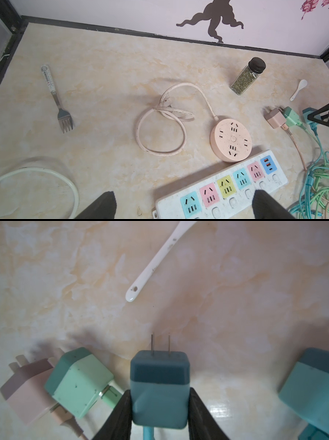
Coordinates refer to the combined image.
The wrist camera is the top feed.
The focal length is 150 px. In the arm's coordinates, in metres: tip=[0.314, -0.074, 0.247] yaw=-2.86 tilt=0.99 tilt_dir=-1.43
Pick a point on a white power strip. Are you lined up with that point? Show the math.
White power strip: at (217, 196)
Going straight down, the gripper lands at: (157, 203)
Gap right in the picture: about 0.118 m
Gap up in the picture: about 0.011 m
Picture right, in the arm's axes = (cos(yaw), sin(yaw)) = (cos(-2.86), sin(-2.86)) = (-0.961, -0.278)
Picture up, in the arm's axes = (-sin(yaw), cos(yaw)) = (0.278, -0.961)
Move = gap right * picture right + gap up * picture up = 0.118 * (-0.961, -0.278) + 0.011 * (0.278, -0.961) = (-0.110, -0.043) m
Target = tip + move = (0.314, -0.074) + (-0.110, -0.043) = (0.204, -0.117) m
Distance to move = sqrt((-0.110)^2 + (-0.043)^2) = 0.118 m
Lined up (within 0.02 m)? 0.118 >= 0.02, so no
